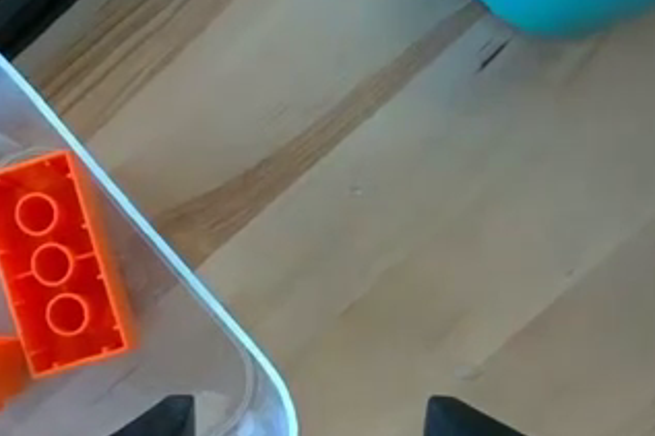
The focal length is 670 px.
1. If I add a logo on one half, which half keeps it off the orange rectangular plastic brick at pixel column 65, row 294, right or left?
right
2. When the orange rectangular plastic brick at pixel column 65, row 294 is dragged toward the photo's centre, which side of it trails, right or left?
left
